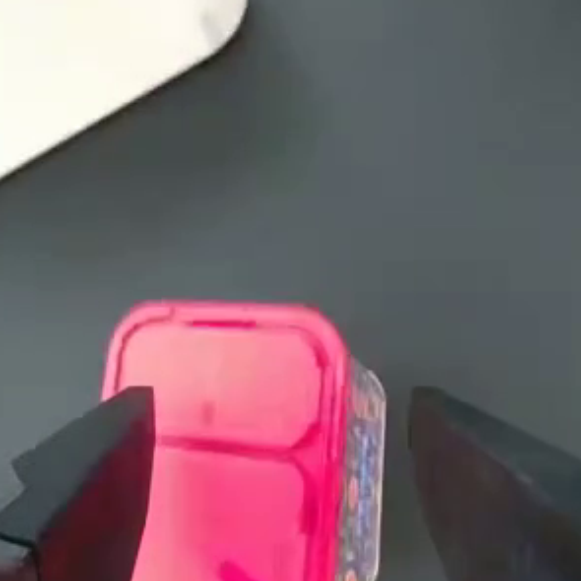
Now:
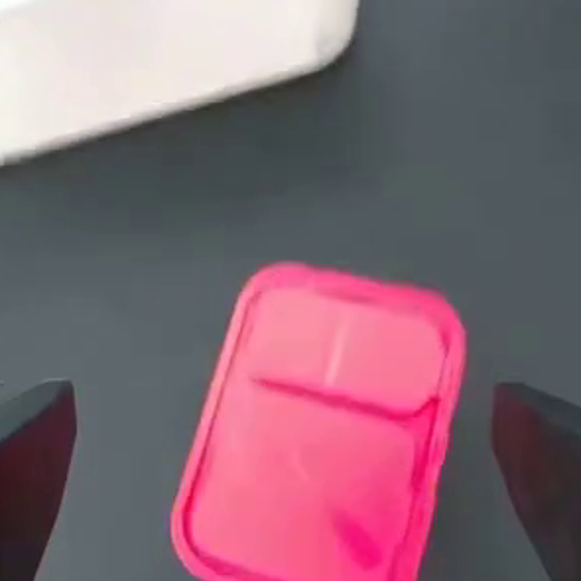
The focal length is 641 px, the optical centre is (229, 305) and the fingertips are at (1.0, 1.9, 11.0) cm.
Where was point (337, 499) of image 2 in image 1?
[235, 553]
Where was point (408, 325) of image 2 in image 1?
[282, 347]
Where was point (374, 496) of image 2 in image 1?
[266, 545]
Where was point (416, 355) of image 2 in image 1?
[293, 379]
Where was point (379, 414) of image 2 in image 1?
[261, 452]
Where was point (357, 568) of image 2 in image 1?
out of view
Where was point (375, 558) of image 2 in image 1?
out of view
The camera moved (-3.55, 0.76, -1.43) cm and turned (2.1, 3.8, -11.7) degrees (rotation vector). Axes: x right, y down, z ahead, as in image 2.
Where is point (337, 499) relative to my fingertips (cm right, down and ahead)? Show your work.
In image 1: (235, 553)
Lens distortion: small
Corrected for the turn = (235, 553) rotated by (-2.1, -3.8, 11.7) degrees = (139, 573)
Disparity in x = 139 - 337 = -198 px
Pixels from centre = 139 - 229 = -90 px
Depth = (focal length * move right - pixels from centre * move ahead) / disparity = (641 * (-3.55) - (-90) * (-1.43)) / (-198) = (-2275.55 - 128.7) / (-198) = -2404.25 / (-198) = 12.1 cm
Right of the camera = (x - centre x) * depth / focal length = (337 - 229) * 12.1 / 641 = 2.0 cm
Down from the camera = (y - centre y) * depth / focal length = (499 - 305) * 12.1 / 641 = 3.7 cm
Offset = (right, down, depth) - fingertips = (2.0, 3.7, 12.1) - (1.0, 1.9, 11.0) = (1.0, 1.8, 1.1) cm
Between the fingers? no
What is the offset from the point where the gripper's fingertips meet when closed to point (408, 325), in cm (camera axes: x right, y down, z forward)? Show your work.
In image 1: (282, 347)
Lens distortion: small
Corrected for the turn = (282, 347) rotated by (-2.1, -3.8, 11.7) degrees = (228, 376)
Disparity in x = 228 - 408 = -180 px
Pixels from centre = 228 - 229 = -1 px
Depth = (focal length * move right - pixels from centre * move ahead) / disparity = (641 * (-3.55) - (-1) * (-1.43)) / (-180) = (-2275.55 - 1.43) / (-180) = -2276.98 / (-180) = 12.6 cm
Right of the camera = (x - centre x) * depth / focal length = (408 - 229) * 12.6 / 641 = 3.5 cm
Down from the camera = (y - centre y) * depth / focal length = (325 - 305) * 12.6 / 641 = 0.4 cm
Offset = (right, down, depth) - fingertips = (3.5, 0.4, 12.6) - (1.0, 1.9, 11.0) = (2.5, -1.5, 1.6) cm
Between the fingers? no
